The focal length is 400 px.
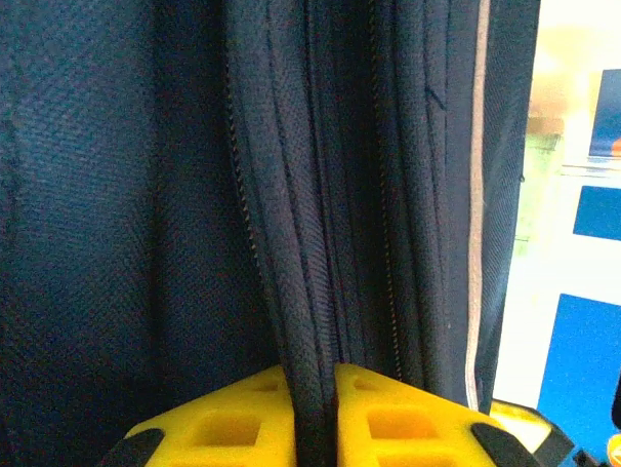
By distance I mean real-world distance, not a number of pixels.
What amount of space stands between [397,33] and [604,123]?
710mm

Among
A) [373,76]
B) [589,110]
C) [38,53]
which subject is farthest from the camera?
[589,110]

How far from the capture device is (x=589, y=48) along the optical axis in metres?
0.493

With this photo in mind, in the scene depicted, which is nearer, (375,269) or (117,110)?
(117,110)

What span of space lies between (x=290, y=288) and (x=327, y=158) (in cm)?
3.1

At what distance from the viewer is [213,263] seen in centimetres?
9.0

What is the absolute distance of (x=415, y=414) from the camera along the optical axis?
0.070 metres

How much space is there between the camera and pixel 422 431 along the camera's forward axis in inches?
2.74

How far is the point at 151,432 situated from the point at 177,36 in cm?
7.1

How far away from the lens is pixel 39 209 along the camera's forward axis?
0.226 feet

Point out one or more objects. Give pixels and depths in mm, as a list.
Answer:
- zipper track (249, 228): 69 mm

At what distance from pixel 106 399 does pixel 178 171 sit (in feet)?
0.170

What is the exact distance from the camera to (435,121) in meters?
0.086

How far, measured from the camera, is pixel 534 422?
231 millimetres

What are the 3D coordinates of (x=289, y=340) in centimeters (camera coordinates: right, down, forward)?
(-0.4, 1.9, 7.1)

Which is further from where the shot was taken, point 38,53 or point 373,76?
point 373,76

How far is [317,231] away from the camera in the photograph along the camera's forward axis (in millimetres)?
73

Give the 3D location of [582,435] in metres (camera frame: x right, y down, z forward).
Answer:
(0.446, 0.331, 0.652)
